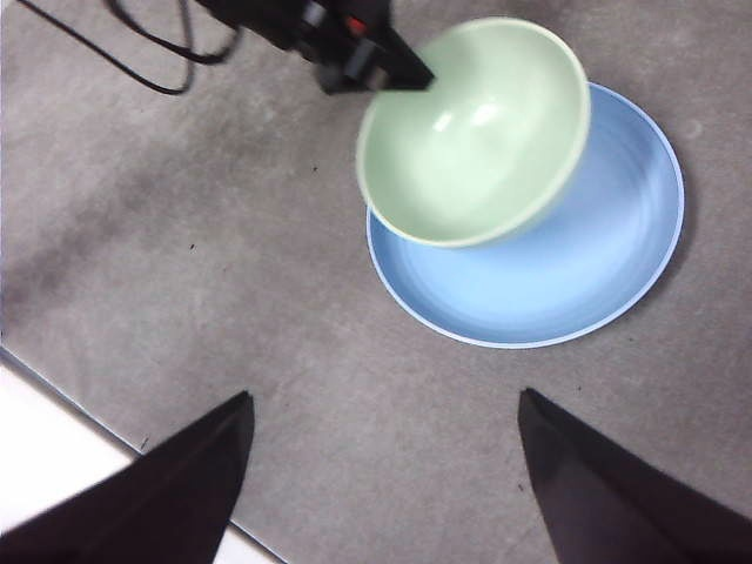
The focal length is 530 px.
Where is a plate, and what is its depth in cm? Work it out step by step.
Pixel: (551, 272)
Edges: (407, 311), (677, 160)
Span in pixels = √((677 − 407)² + (311 − 160)²) = 309 px
Actual span ≈ 19.1 cm
Depth = focal length × actual span ÷ span in pixels = 530 × 19.1 ÷ 309 = 32.8 cm
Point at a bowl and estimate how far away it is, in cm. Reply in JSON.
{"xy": [475, 131], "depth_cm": 34.9}
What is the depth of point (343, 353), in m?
0.370
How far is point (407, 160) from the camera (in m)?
0.351
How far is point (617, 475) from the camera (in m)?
0.083
